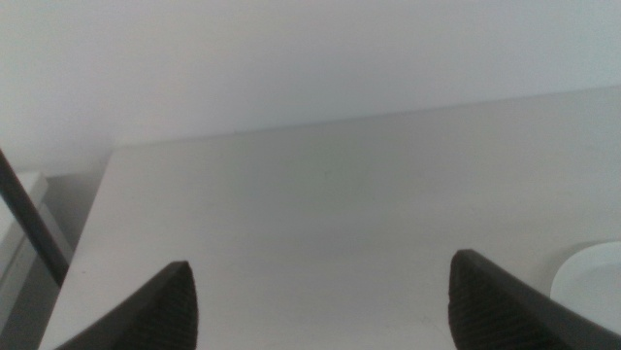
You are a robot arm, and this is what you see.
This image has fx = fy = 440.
How far do I need to slide sideways to line up with the dark bar at (16, 197) (centimetres)? Answer in a sentence.
The lateral move that lines the hand up with the dark bar at (16, 197) is 26.9 centimeters to the left.
The dark bar at (16, 197) — how far ahead of the fingertips along the approach axis (centimetres)? Answer in a sentence.
Counting only the direction the gripper points, the dark bar at (16, 197) is ahead of the jaw tips by 26.5 centimeters.
